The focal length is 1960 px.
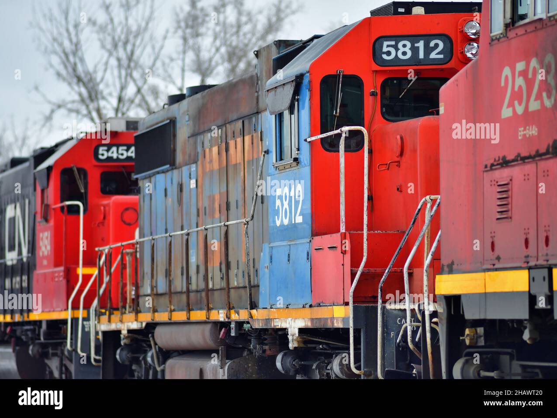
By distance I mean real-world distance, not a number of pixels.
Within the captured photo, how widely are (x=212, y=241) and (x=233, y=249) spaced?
122cm

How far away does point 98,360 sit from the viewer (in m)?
30.0

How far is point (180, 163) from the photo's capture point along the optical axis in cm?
2577

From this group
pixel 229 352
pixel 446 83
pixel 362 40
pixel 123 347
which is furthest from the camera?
pixel 123 347

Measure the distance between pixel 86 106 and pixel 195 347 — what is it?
4125 centimetres

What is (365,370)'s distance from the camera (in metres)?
15.8

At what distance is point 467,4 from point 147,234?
1094 centimetres

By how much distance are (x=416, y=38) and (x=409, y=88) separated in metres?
0.60

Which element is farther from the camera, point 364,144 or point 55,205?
point 55,205

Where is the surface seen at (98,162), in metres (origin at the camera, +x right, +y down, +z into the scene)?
(-2.95, -0.76, 32.22)

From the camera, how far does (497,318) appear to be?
42.1 feet

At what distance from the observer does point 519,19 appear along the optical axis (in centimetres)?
1264

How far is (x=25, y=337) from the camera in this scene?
35817 millimetres

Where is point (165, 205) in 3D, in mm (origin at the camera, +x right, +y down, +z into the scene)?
(-1528, -44, 26611)

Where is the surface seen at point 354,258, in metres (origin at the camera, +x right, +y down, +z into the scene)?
(0.64, 0.42, 16.53)

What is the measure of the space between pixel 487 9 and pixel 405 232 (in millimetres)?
3762

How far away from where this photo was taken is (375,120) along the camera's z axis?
17593 mm

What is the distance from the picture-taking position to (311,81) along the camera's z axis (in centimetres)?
1717

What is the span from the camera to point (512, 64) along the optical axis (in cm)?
1261

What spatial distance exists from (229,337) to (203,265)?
2309 millimetres

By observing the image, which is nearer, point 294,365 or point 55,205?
point 294,365
